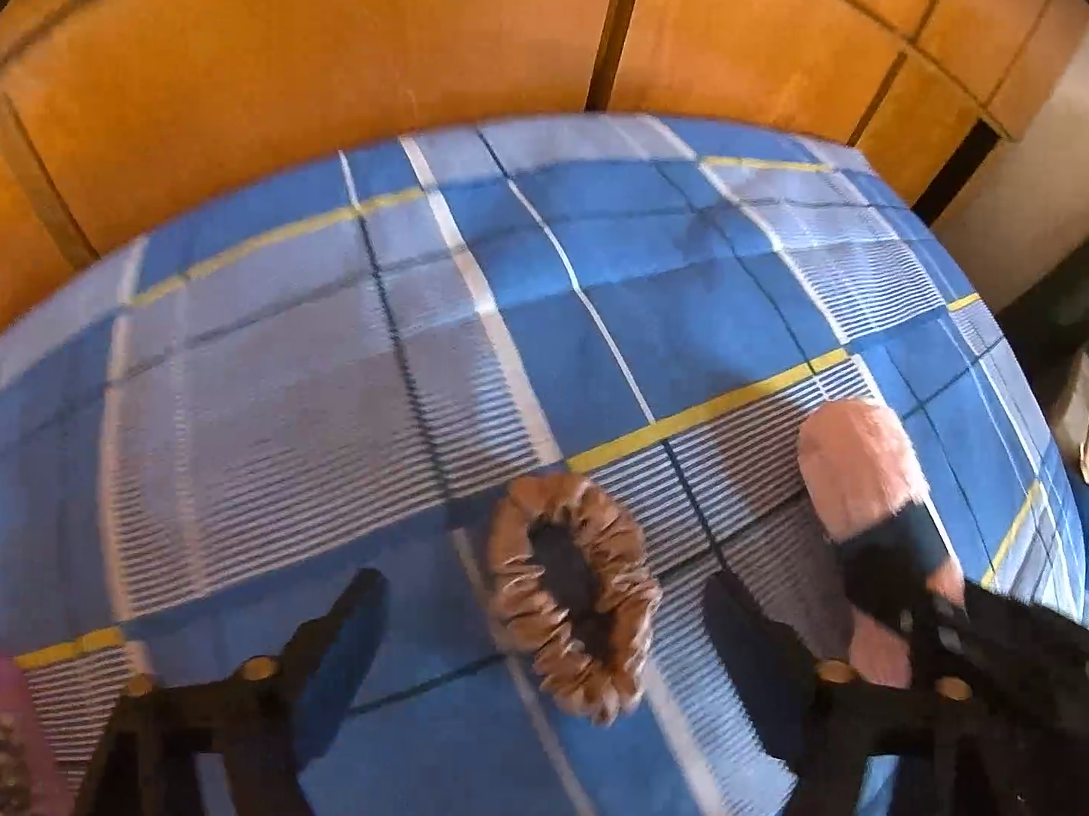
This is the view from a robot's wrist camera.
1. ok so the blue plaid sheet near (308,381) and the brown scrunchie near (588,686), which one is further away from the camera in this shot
blue plaid sheet
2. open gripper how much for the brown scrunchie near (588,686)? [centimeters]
5.2
